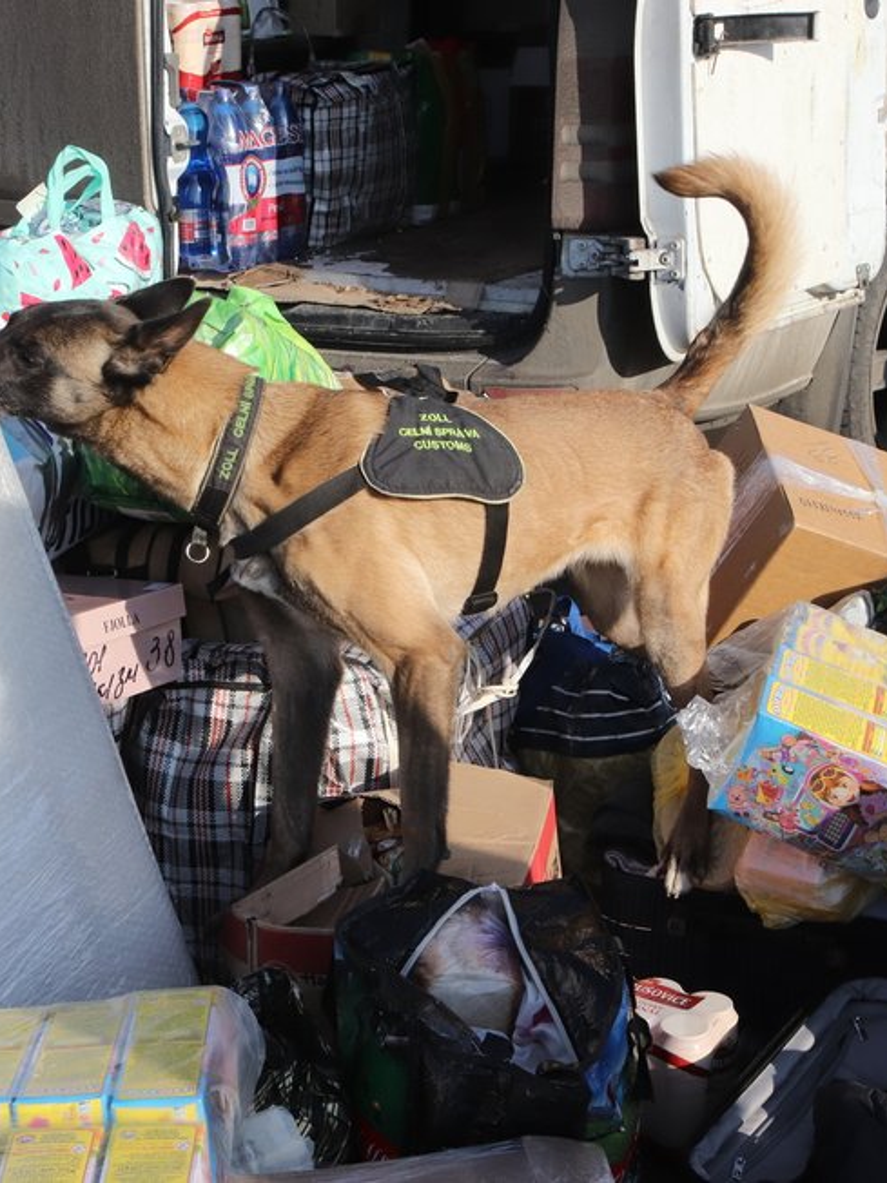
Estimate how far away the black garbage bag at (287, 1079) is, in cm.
245.1
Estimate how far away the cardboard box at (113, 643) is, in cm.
337.9
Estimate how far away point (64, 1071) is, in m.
2.10
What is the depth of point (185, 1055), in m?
2.14
